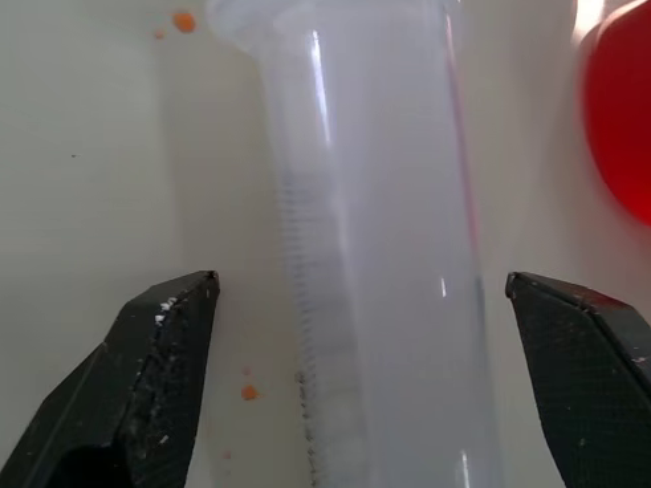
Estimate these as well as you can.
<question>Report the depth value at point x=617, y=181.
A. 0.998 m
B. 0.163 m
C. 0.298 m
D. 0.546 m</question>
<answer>B</answer>
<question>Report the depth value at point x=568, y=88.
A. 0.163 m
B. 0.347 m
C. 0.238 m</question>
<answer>A</answer>
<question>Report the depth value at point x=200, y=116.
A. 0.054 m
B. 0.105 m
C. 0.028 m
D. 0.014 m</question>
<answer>B</answer>
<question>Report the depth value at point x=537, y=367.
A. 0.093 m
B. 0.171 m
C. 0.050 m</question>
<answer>A</answer>
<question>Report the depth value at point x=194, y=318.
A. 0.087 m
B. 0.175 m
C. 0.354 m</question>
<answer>A</answer>
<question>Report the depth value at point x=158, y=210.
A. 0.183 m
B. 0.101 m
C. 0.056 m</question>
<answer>B</answer>
